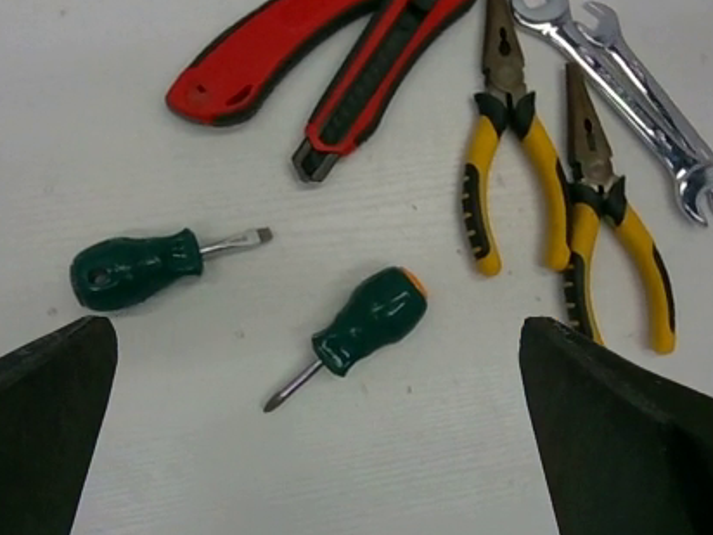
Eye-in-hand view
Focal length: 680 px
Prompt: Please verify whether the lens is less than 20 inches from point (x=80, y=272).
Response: yes

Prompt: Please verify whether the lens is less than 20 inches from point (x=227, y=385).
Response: yes

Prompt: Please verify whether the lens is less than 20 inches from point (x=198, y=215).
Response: yes

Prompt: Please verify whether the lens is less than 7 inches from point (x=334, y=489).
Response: no

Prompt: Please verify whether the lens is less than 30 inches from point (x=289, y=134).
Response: yes

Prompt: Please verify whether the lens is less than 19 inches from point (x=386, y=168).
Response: yes

